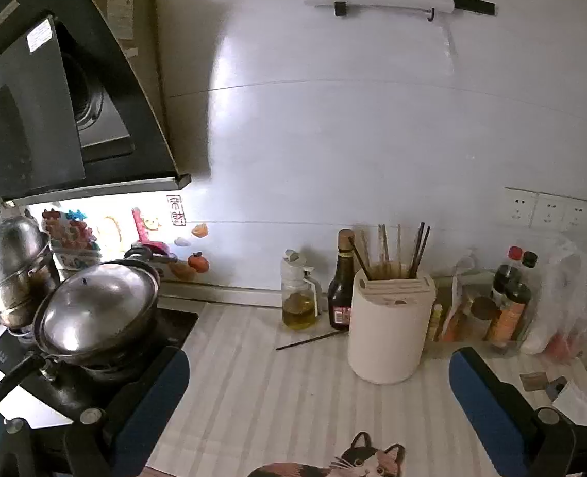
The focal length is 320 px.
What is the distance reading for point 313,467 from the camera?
40.7 centimetres

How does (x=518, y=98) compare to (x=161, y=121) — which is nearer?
(x=518, y=98)

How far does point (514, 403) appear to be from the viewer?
0.068m

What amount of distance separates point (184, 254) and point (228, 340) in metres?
0.240

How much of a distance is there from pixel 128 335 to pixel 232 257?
0.999ft

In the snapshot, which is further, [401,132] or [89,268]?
[89,268]

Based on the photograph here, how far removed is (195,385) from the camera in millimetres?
565

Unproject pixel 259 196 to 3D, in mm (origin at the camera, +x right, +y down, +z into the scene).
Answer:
(-70, -86, 640)

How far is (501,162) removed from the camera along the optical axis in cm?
50.1

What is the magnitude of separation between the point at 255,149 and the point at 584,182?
716mm

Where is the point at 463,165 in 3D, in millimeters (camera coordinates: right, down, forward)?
(316, -142, 524)

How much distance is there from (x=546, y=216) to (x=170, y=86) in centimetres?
83.5

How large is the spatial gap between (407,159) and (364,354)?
364 millimetres

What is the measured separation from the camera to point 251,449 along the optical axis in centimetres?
44.4

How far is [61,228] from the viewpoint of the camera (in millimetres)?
813

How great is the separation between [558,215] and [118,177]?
0.945m

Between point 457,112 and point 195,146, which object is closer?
point 457,112

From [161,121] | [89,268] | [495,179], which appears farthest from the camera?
[89,268]

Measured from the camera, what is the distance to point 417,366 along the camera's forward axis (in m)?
0.550

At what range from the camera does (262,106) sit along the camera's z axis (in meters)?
0.548

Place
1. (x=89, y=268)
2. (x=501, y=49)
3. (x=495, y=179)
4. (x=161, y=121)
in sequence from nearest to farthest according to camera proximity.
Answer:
1. (x=501, y=49)
2. (x=495, y=179)
3. (x=161, y=121)
4. (x=89, y=268)

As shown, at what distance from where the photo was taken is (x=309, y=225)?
2.137 ft

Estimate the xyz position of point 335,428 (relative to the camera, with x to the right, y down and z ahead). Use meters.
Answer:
(0.067, 0.327, 0.471)
